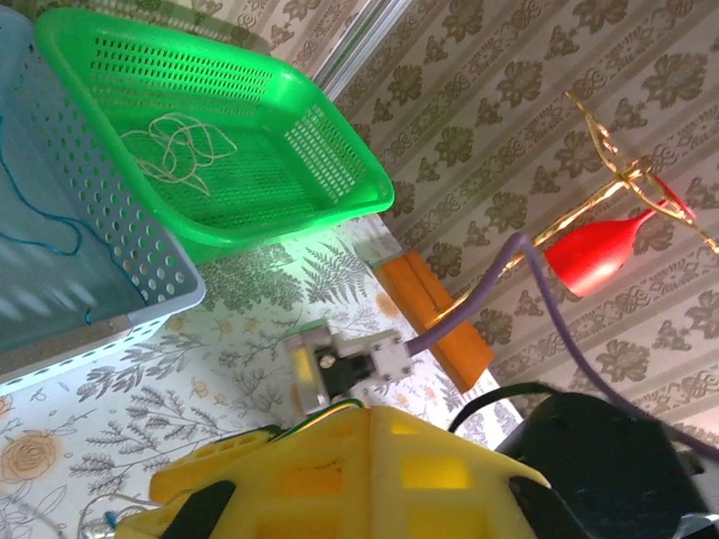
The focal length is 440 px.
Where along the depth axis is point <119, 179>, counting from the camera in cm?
33.7
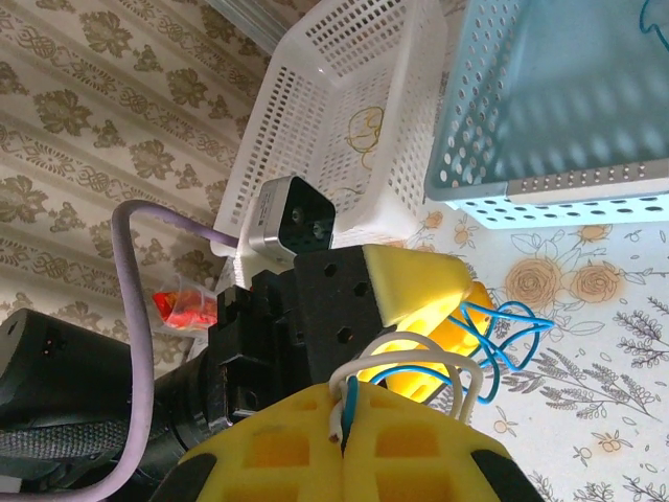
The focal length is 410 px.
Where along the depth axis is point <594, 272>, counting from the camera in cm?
27.2
